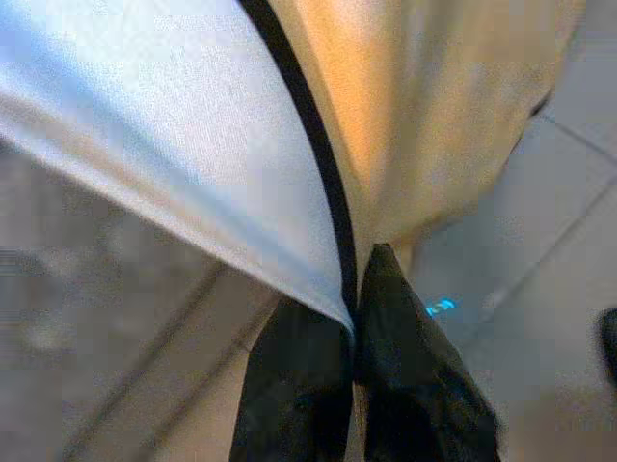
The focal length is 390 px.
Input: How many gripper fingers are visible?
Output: Two fingers
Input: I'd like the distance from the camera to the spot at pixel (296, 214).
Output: 6.5 centimeters
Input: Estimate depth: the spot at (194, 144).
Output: 6.8 centimeters
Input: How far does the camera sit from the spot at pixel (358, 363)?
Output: 7.1 centimeters
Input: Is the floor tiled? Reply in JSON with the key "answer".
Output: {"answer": "yes"}
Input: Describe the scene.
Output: A dark gripper is at the bottom of the view, with a piece of fabric between its fingers. The fabric has a pale bluish-white part and a yellow-orange part, with a black strip running along it. Behind it is a blurry tiled floor, grey and brownish in places.
